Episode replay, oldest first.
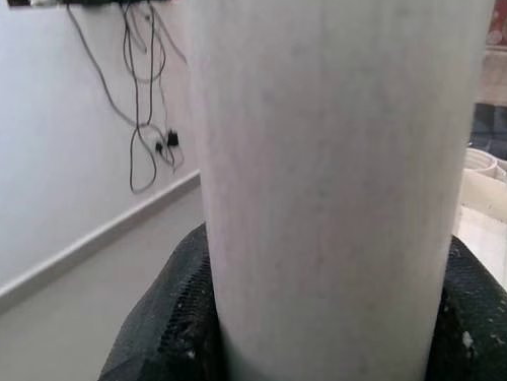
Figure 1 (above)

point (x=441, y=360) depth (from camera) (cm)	6.2
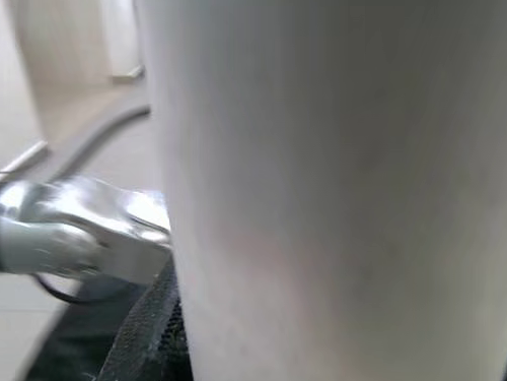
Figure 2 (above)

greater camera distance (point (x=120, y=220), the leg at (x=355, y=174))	point (x=120, y=220)
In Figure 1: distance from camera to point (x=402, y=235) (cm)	5.5
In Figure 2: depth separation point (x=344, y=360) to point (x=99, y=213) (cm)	23.7
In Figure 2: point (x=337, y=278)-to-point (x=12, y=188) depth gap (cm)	24.7
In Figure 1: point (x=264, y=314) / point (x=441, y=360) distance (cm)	2.9
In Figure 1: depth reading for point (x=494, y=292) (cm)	6.3
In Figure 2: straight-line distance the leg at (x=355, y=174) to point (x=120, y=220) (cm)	27.0
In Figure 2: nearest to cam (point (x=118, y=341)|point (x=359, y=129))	point (x=359, y=129)
